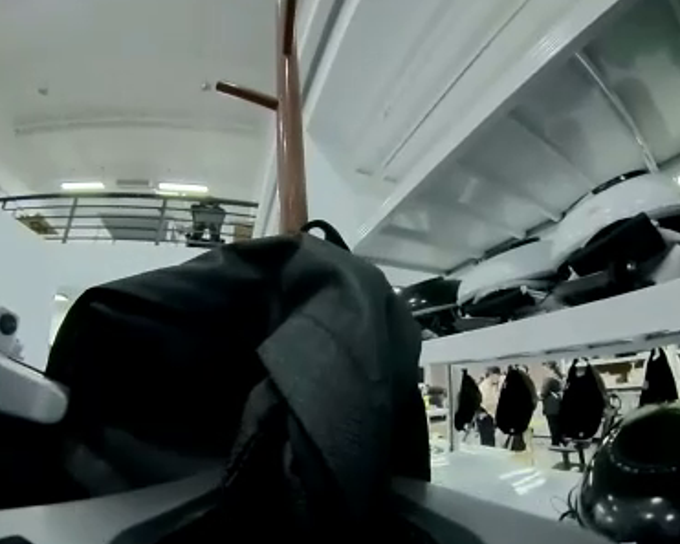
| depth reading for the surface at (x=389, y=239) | 1.0 m. |
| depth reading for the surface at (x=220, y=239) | 4.1 m. |
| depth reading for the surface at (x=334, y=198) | 1.4 m. |
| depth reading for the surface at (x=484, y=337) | 0.5 m. |
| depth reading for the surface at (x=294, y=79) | 0.4 m. |
